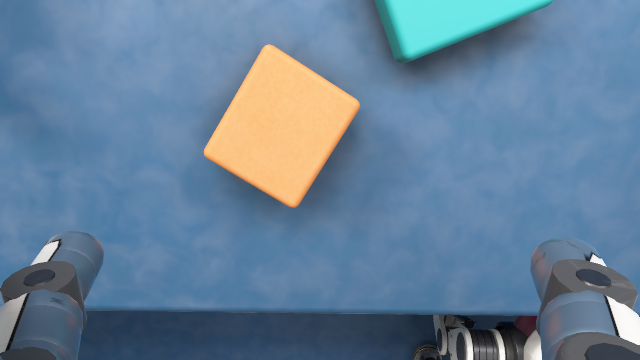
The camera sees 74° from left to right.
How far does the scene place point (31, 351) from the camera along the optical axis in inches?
3.25

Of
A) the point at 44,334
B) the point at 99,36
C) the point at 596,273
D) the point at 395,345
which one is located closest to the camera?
the point at 44,334

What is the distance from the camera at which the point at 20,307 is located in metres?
0.094

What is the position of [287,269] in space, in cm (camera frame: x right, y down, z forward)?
(-4.4, 12.2, 57.9)

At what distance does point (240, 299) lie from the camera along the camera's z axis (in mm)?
586

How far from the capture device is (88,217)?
21.90 inches

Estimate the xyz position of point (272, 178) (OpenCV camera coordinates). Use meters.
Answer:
(-0.052, -0.002, 0.463)

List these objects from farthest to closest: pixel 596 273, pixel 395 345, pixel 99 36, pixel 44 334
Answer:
pixel 395 345 → pixel 99 36 → pixel 596 273 → pixel 44 334

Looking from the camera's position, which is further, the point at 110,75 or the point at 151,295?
the point at 151,295

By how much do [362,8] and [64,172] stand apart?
0.428 m

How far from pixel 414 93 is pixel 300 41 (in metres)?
0.157

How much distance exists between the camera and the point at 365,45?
52.5 centimetres

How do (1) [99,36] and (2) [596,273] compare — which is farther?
(1) [99,36]

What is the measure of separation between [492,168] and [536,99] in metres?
0.102

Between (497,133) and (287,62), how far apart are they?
11.55 inches

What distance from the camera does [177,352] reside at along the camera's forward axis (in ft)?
4.626

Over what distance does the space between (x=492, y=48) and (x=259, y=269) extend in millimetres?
415

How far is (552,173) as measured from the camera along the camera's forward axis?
1.854ft

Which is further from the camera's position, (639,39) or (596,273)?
(639,39)

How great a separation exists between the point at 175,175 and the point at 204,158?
44 millimetres

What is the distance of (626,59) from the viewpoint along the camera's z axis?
0.539 m

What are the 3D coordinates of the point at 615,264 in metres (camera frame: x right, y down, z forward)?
(0.413, 0.118, 0.594)

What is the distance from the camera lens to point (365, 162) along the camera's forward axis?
21.81 inches
